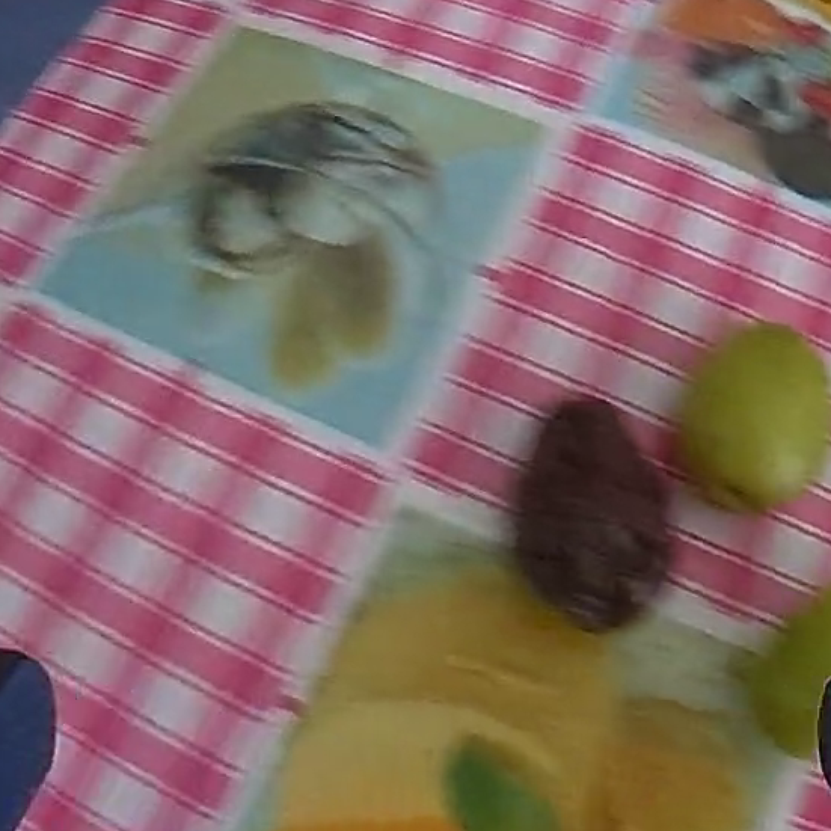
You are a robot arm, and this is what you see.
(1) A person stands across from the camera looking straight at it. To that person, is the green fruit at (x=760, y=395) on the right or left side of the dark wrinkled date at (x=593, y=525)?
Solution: Left.
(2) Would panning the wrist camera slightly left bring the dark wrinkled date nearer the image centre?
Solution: No.
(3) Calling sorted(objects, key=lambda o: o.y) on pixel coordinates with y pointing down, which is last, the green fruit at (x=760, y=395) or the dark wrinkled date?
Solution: The dark wrinkled date.
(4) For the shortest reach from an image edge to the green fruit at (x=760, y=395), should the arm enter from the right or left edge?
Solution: Right.
